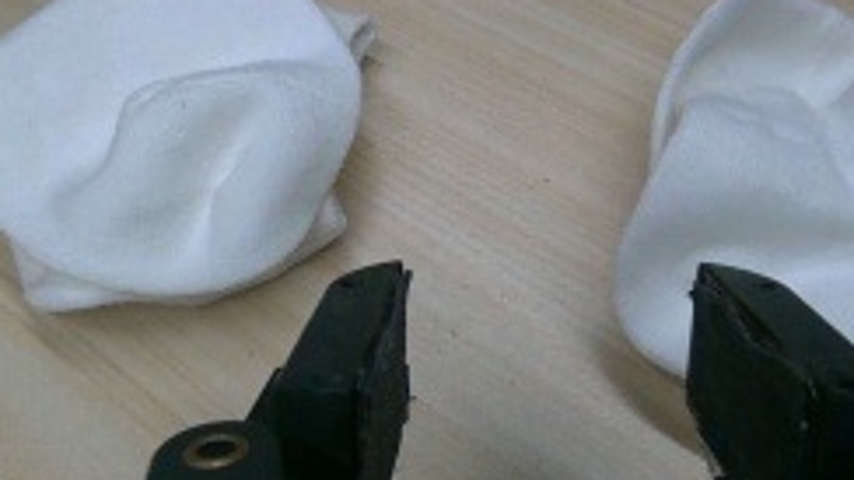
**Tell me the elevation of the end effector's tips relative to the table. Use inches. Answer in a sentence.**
The tips are 1.3 inches up.

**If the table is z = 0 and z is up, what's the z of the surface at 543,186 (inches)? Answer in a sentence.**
Its height is 0.0 inches.

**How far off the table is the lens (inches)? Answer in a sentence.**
The camera is at 5.3 inches.

